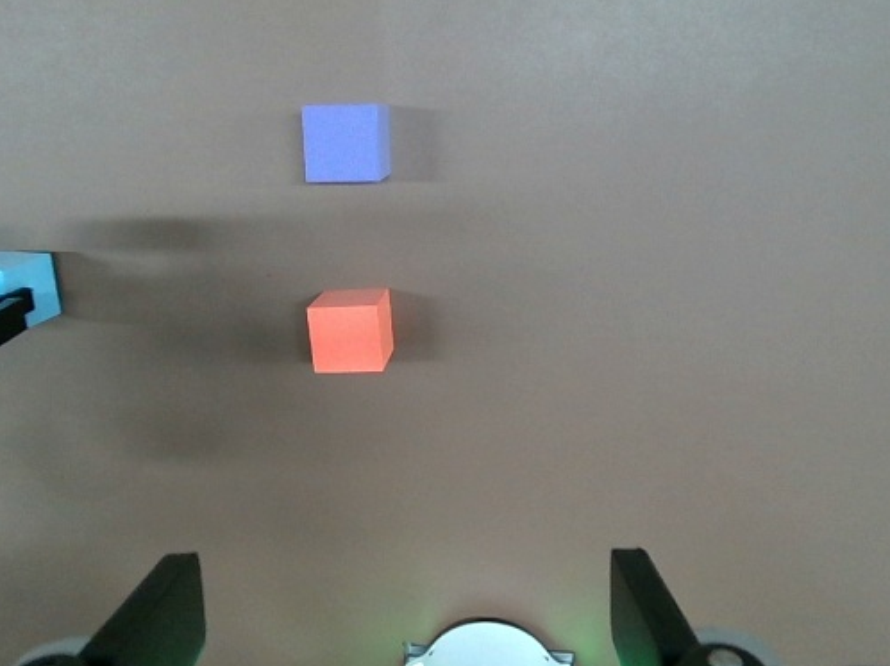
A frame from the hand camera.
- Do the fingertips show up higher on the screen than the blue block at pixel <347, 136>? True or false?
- false
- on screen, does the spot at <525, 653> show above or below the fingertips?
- below
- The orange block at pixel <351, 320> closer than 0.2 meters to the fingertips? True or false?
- false
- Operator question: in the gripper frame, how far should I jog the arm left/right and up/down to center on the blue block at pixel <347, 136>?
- left by 0.069 meters, up by 0.151 meters
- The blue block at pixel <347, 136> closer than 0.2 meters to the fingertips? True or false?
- false
